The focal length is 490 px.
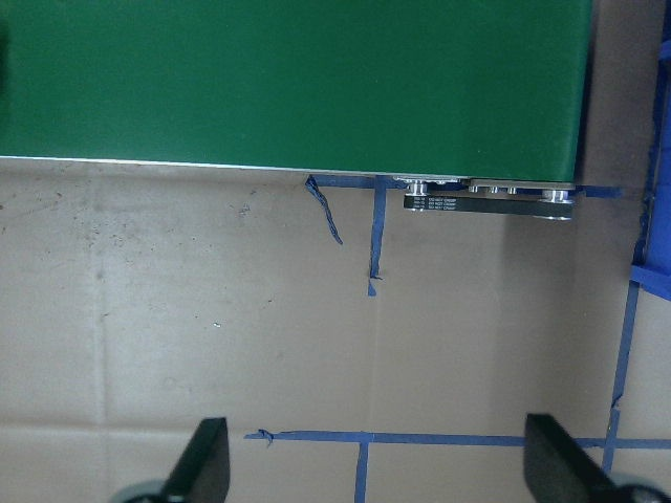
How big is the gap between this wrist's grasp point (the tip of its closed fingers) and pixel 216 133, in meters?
0.254

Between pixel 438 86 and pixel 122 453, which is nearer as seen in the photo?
pixel 438 86

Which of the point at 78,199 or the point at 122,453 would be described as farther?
the point at 122,453

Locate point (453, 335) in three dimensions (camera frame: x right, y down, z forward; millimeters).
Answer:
(107, 78, 449)

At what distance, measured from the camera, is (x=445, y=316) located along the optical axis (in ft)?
1.464

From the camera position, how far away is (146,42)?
0.338 meters

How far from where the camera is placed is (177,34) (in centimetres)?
33.8

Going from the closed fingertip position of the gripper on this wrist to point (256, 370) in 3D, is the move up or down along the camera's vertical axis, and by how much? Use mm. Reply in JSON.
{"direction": "down", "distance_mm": 52}

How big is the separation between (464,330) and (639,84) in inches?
10.25

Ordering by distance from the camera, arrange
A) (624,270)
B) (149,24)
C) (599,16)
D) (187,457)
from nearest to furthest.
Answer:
(187,457) → (149,24) → (599,16) → (624,270)

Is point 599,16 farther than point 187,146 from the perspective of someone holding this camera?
Yes

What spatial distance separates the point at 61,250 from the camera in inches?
16.88

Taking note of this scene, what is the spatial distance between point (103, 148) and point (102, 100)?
0.033 meters

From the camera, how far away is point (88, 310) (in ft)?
1.437

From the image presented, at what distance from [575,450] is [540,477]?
0.018 meters

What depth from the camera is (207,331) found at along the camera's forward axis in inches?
17.48

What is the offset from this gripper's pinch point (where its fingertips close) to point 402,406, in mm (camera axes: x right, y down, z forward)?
(49, 88, 299)

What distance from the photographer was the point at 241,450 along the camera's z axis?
46.3cm

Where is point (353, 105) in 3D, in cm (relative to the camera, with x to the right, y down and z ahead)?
(1.2, -10.4, 34.8)

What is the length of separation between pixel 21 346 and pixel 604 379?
1.775ft

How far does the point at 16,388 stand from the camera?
44.8cm

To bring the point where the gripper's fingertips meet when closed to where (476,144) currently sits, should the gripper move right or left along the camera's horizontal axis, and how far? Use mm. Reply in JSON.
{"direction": "right", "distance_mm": 89}

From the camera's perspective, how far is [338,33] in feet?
1.115

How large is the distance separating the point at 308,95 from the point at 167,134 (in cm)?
10.4

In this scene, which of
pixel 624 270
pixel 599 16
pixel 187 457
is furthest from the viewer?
pixel 624 270

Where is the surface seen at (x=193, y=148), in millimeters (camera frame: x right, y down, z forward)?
(-103, -74, 348)

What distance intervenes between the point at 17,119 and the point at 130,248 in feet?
0.438
